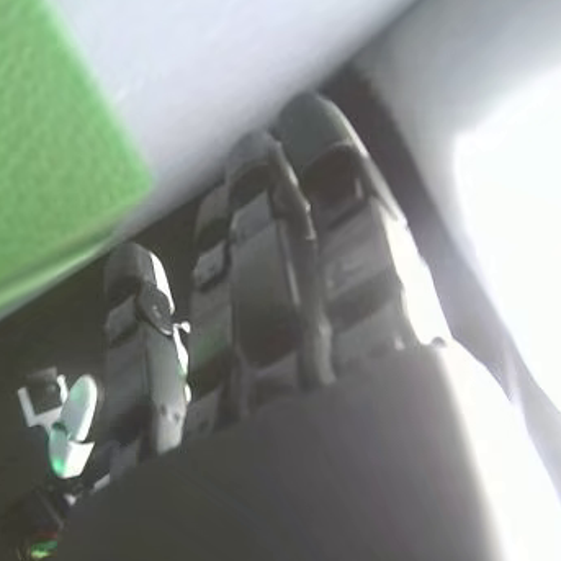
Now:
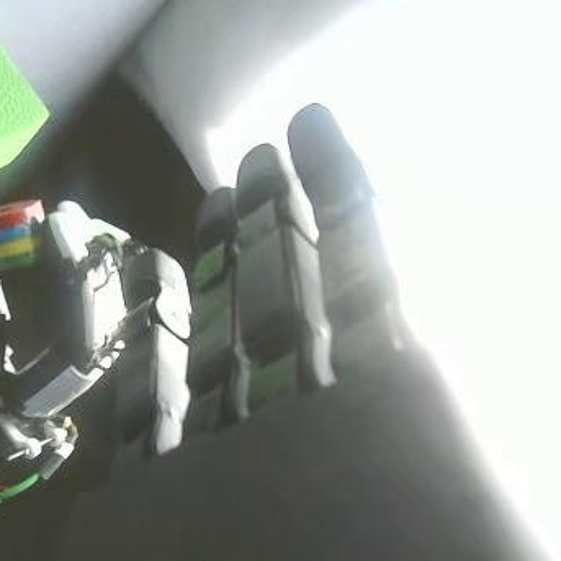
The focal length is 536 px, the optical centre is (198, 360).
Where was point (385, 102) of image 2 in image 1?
out of view
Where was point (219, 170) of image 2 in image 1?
[463, 183]
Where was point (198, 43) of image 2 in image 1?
[472, 32]
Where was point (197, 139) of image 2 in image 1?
[441, 146]
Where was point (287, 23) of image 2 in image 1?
out of view
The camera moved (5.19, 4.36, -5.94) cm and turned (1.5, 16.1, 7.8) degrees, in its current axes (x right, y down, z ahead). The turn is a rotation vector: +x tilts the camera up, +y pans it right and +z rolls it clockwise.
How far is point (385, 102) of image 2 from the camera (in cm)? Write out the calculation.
Same point in image 1: out of view, so can't triangulate
Depth by eye: about 45.6 cm
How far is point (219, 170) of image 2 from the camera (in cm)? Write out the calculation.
Same point in image 1: (463, 183)
Lens distortion: small
Without the rotation = (463, 183) rotated by (-1.5, -16.1, -7.8) degrees = (271, 191)
Parallax in x = 271 - 219 = 52 px
Pixels from centre = 271 - 198 = 73 px
Depth = (focal length * move right - pixels from centre * move ahead) / parallax = (536 * 5.19 - 73 * (-5.94)) / 52 = (2781.84 - (-433.62)) / 52 = 3215.46 / 52 = 61.8 cm
